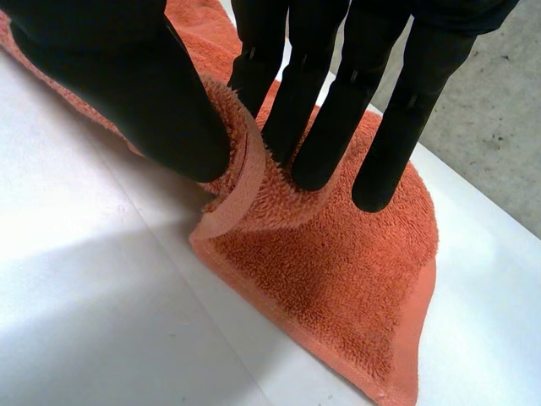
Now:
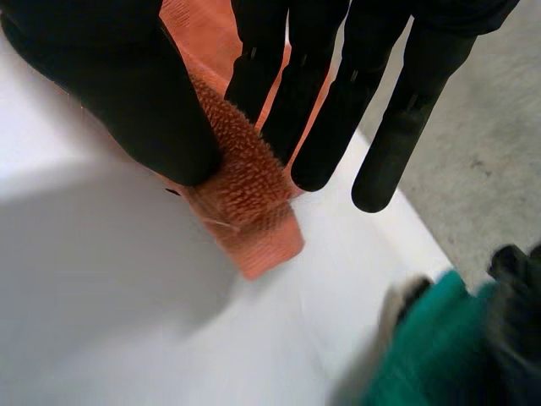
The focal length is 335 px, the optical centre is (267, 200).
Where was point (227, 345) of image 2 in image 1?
out of view
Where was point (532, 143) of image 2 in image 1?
out of view
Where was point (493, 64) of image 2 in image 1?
out of view
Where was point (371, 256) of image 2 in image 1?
out of view
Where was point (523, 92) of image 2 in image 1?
out of view
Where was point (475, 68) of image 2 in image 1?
out of view
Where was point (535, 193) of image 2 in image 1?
out of view
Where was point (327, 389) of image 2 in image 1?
out of view
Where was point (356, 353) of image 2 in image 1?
out of view
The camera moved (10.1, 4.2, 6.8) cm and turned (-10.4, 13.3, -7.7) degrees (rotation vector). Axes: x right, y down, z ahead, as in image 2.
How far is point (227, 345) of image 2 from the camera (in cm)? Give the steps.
Same point in image 1: out of view, so can't triangulate
Depth by eye ~ 18.2 cm
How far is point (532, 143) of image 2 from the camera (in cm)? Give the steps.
Same point in image 1: out of view, so can't triangulate
Depth by eye ~ 42.0 cm
